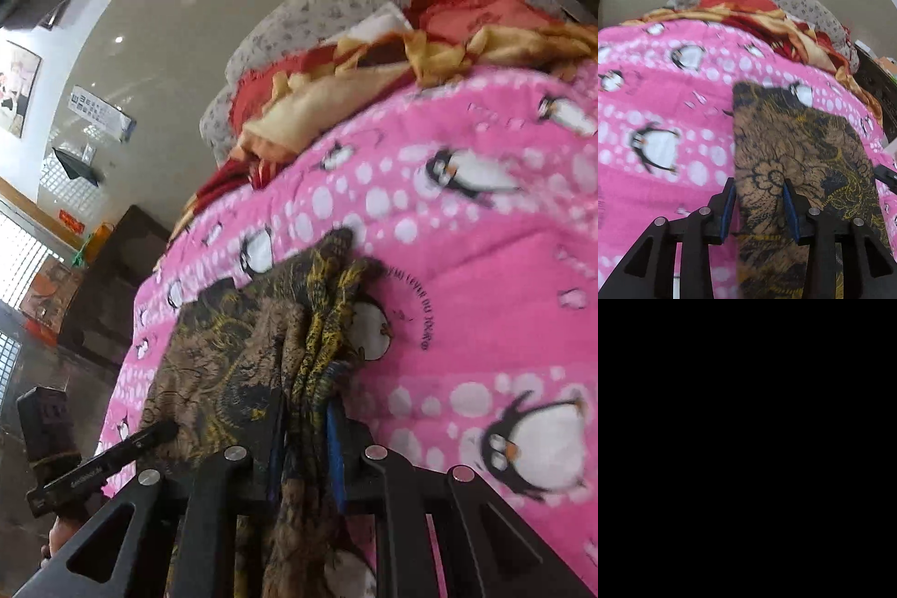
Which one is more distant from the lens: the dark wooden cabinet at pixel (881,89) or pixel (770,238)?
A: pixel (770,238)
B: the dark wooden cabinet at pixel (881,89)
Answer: B
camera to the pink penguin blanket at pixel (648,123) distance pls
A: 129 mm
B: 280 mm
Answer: A
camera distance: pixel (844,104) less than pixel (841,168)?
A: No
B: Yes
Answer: A
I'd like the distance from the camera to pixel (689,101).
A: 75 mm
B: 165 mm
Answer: B
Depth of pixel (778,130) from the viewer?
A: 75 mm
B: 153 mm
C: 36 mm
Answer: B
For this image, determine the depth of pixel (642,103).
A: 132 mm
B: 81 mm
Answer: A
